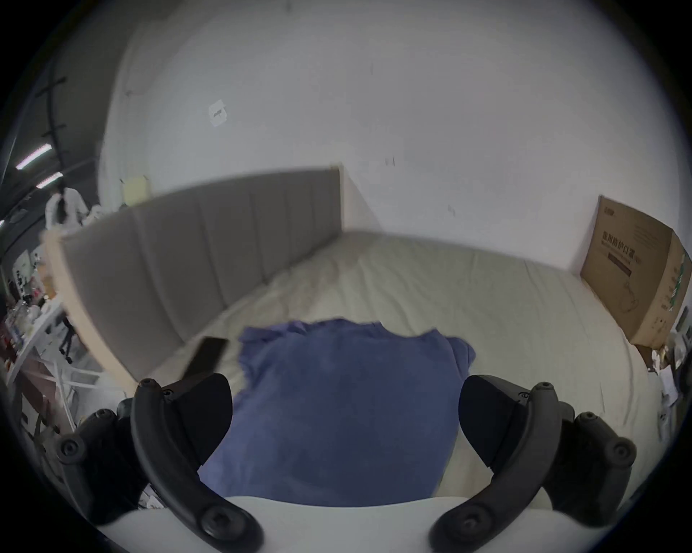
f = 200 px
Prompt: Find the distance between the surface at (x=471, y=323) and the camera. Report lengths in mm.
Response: I'd say 440 mm.

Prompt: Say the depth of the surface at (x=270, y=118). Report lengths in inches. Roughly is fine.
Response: Looks like 39 in.

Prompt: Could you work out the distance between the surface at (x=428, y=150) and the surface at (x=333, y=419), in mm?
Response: Roughly 1073 mm.

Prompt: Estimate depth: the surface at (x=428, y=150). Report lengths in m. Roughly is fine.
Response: Approximately 0.81 m.

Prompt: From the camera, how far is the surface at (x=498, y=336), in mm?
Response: Depth: 393 mm.

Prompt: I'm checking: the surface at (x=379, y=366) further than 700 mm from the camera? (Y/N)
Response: N

